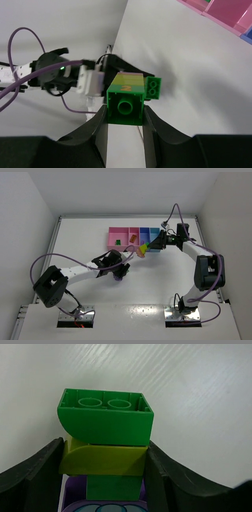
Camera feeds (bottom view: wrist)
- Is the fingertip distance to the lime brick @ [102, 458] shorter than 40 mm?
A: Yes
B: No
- A
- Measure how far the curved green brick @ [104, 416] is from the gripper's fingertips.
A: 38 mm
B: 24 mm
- A
